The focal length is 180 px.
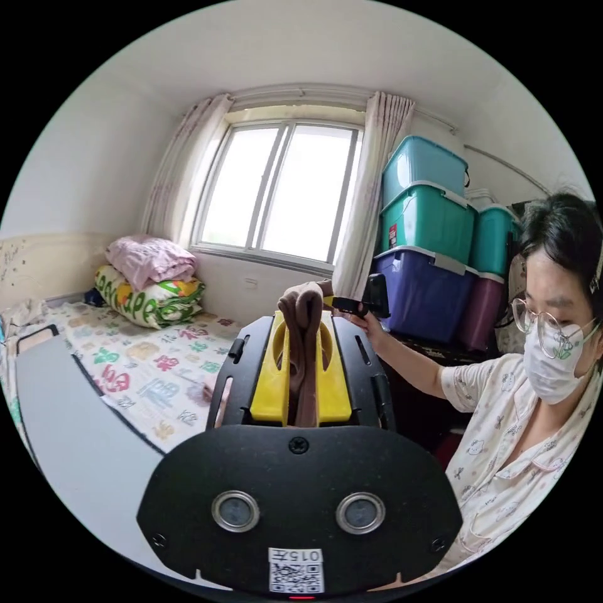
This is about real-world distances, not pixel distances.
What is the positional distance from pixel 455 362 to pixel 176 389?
1.046 m

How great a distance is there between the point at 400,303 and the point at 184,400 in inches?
32.38

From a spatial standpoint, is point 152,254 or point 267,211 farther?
point 267,211

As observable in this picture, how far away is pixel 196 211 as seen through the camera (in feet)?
4.191

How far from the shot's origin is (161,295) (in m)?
0.827

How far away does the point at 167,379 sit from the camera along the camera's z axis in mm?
519

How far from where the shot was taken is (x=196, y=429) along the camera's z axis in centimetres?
37.6

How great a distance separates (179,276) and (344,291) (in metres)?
1.070

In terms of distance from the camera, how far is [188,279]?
42.90 inches

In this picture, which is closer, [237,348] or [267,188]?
[237,348]

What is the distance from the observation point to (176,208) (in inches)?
41.75

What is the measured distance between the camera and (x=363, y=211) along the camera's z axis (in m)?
0.861

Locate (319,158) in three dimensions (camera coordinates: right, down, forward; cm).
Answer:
(13.6, -121.2, 113.2)

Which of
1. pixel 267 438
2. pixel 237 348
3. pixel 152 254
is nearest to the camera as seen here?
pixel 267 438

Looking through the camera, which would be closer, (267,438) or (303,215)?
(267,438)

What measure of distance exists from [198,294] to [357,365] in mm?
1347

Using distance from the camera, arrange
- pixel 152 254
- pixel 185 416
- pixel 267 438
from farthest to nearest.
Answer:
1. pixel 152 254
2. pixel 185 416
3. pixel 267 438

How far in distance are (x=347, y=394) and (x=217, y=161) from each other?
6.555ft

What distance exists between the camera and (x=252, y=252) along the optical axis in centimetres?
125.7

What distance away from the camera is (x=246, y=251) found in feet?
4.130

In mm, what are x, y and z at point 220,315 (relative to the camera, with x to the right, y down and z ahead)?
(-631, 57, 1263)

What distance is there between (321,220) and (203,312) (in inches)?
45.58

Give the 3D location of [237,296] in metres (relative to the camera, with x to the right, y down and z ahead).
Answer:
(-0.471, -0.081, 1.216)
